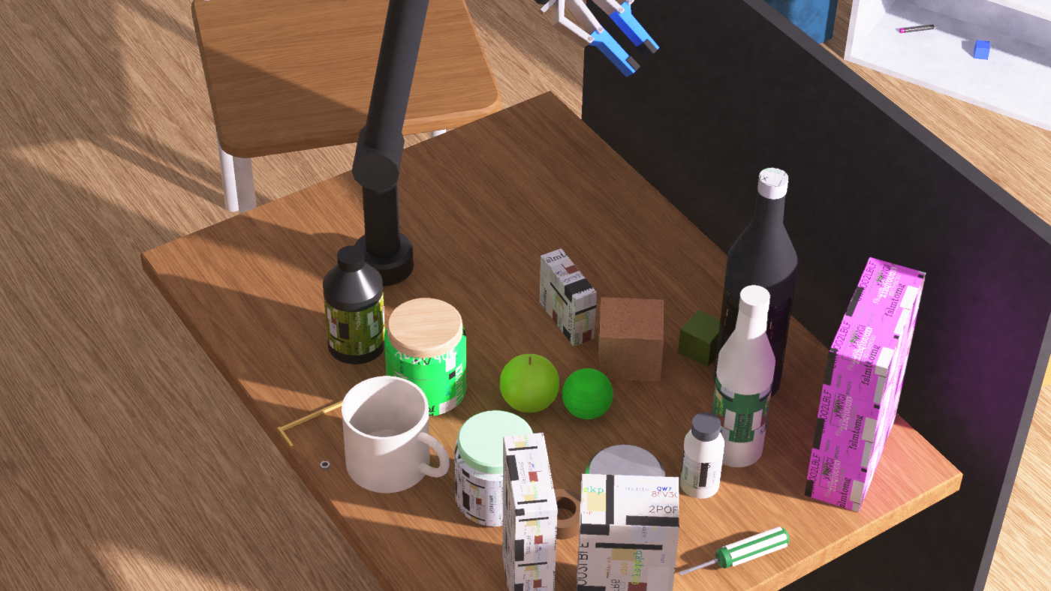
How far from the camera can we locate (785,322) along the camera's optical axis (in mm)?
2119

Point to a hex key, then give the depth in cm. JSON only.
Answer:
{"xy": [303, 420], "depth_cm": 215.4}

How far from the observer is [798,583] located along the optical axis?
2664mm

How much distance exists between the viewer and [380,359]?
2.230 metres

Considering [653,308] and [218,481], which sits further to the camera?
[218,481]

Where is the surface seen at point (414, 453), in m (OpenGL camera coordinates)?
(-0.118, -0.168, -2.059)

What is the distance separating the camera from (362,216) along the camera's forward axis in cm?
240.9

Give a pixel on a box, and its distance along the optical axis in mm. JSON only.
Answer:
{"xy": [630, 338], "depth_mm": 2163}

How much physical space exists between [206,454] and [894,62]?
5.265 ft

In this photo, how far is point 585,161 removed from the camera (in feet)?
8.171

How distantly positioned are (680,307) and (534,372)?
0.818 feet

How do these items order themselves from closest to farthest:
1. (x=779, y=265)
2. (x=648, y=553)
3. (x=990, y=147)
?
(x=648, y=553), (x=779, y=265), (x=990, y=147)

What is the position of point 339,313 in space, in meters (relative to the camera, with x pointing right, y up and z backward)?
(-0.208, -0.021, -2.171)

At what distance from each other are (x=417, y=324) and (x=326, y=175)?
149.5 centimetres

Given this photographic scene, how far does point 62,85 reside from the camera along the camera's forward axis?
12.322 feet

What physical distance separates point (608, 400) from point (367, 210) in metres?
0.368

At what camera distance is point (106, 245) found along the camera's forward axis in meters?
3.425

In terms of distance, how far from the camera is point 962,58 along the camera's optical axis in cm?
383.2

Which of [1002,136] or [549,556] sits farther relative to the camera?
[1002,136]
